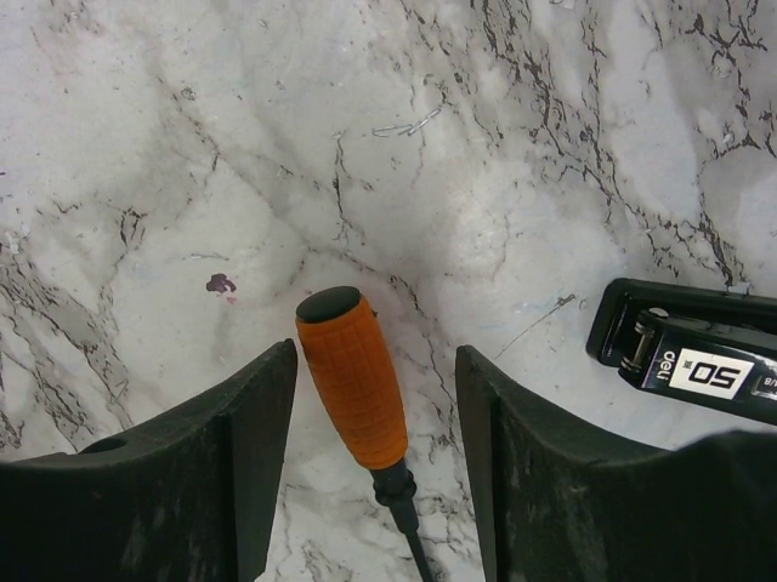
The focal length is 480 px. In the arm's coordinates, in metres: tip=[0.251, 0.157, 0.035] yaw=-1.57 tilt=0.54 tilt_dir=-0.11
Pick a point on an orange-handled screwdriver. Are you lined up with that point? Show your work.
Orange-handled screwdriver: at (341, 338)
Spot straight below the gripper: (373, 353)
Offset right in the image ≈ -0.009 m
Offset up in the image ≈ 0.006 m
Image right, in the arm's axes = (cos(yaw), sin(yaw)) = (cos(-1.57), sin(-1.57)) = (0.001, -1.000)
Image up, in the arm's axes = (-sin(yaw), cos(yaw)) = (1.000, 0.001)
Move = offset right · image right + offset up · image up = -0.009 · (0.001, -1.000) + 0.006 · (1.000, 0.001) = (0.006, 0.009) m
New position = tip + move = (0.251, 0.157) + (0.006, 0.009) = (0.257, 0.166) m
Length of the move = √(0.006² + 0.009²) = 0.011 m
Lined up (within 0.02 m)? 0.011 < 0.02, so yes
